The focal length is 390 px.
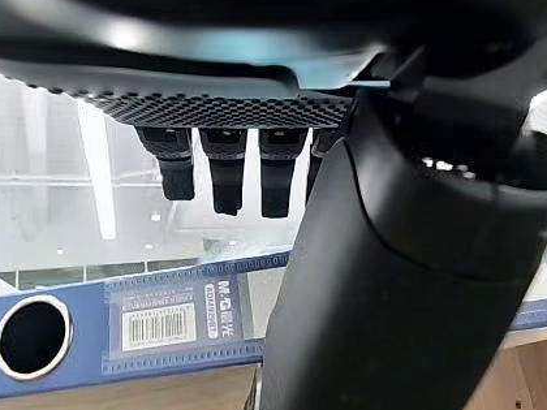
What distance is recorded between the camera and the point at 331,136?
0.11 meters

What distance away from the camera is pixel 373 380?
66mm

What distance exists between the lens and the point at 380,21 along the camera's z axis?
0.185 ft

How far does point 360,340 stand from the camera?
0.212 feet

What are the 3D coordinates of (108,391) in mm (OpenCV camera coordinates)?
(-63, 71, 152)

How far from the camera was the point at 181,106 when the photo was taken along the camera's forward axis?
0.284 feet

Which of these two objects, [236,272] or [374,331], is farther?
[236,272]

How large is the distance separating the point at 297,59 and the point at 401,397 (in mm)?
57

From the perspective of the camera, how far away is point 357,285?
6.3 centimetres

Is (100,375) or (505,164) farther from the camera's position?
(100,375)

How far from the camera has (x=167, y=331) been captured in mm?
155

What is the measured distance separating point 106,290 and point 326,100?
127 millimetres

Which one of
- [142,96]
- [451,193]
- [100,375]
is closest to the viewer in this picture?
[451,193]

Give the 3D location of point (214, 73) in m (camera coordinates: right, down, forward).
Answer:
(-0.010, -0.022, 0.066)

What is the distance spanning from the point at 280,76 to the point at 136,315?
126mm

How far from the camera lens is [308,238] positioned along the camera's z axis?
2.81 inches

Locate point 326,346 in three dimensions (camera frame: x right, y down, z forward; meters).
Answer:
(0.009, 0.023, 0.067)

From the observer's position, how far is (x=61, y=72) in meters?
0.07

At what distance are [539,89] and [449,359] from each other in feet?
0.14

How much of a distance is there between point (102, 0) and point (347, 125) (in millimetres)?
45

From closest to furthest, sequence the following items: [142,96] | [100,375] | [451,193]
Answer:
[451,193]
[142,96]
[100,375]

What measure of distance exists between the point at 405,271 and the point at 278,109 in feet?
0.15

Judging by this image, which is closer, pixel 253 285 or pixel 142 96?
pixel 142 96
